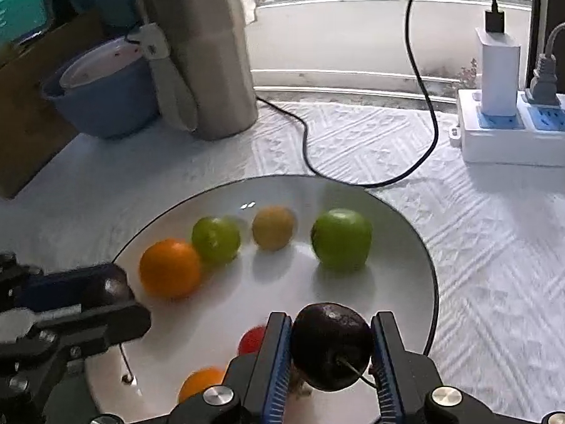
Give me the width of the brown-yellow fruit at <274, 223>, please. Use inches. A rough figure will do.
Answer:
1 in
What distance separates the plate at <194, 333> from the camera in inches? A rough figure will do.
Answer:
7 in
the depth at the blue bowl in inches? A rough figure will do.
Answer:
12 in
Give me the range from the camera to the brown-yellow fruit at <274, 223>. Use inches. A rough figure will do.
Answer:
8 in
